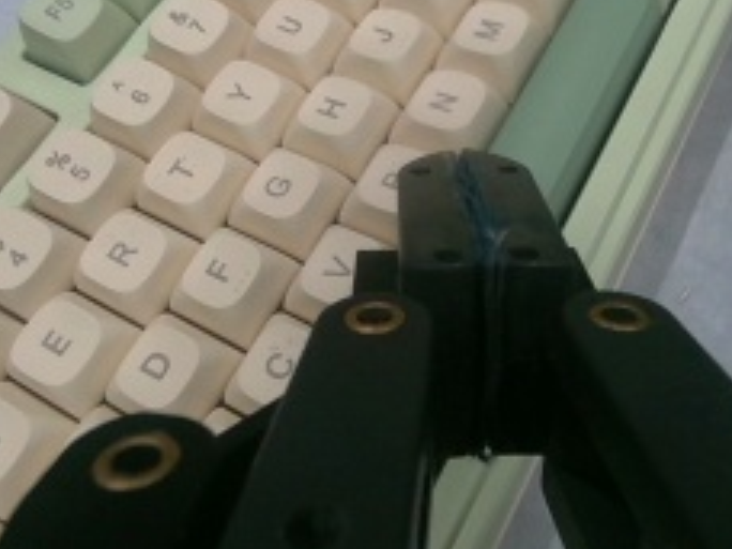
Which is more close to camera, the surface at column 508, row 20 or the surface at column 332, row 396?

The surface at column 332, row 396.

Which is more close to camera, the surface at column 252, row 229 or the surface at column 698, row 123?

The surface at column 252, row 229.

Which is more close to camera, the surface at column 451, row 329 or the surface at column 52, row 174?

The surface at column 451, row 329.

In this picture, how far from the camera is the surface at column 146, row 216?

I'd estimate 131 mm.

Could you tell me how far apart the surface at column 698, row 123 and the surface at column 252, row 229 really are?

My estimate is 99 mm.

